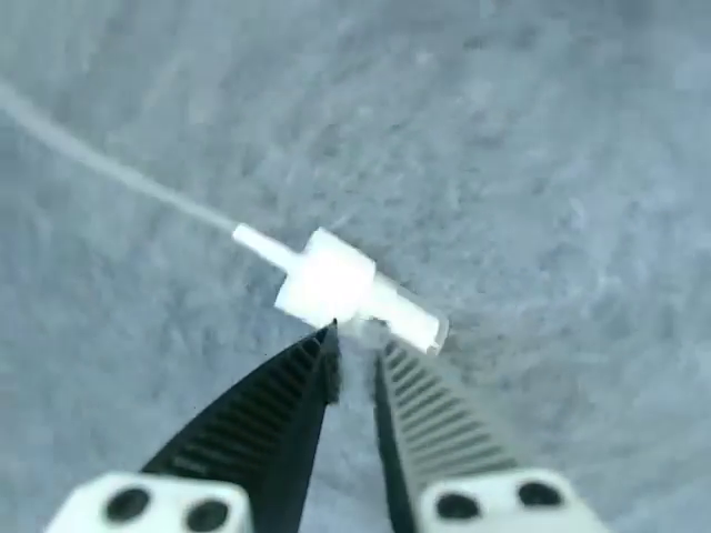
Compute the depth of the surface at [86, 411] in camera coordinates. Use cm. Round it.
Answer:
Roughly 15 centimeters.
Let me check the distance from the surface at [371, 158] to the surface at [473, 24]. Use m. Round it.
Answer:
Straight line: 0.03 meters.
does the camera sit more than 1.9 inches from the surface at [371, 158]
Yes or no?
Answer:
Yes
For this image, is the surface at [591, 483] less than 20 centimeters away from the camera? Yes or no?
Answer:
Yes
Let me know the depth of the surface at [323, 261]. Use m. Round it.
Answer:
The surface at [323, 261] sits about 0.12 meters away.
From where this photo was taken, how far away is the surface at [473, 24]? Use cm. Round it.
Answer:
It's roughly 10 centimeters from the lens.
